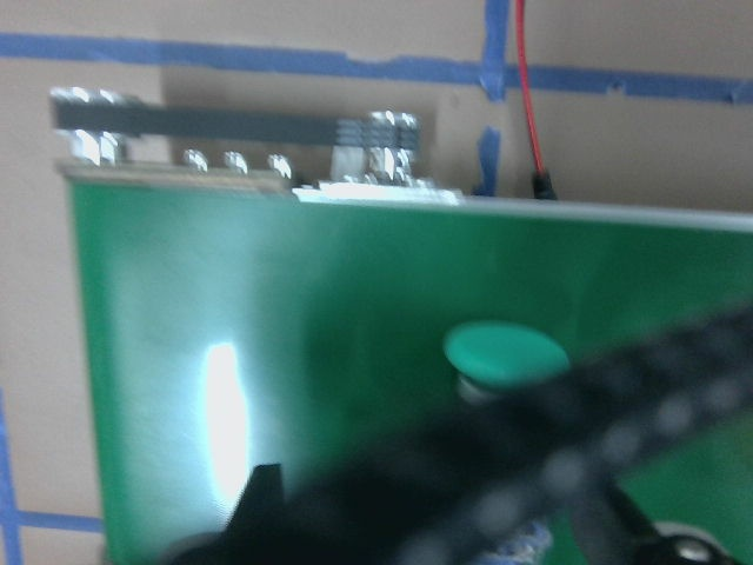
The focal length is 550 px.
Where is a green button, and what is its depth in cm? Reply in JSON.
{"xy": [498, 353], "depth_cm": 17.9}
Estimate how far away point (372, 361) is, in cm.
19.1
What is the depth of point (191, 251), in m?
0.182
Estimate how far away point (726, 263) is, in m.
0.178
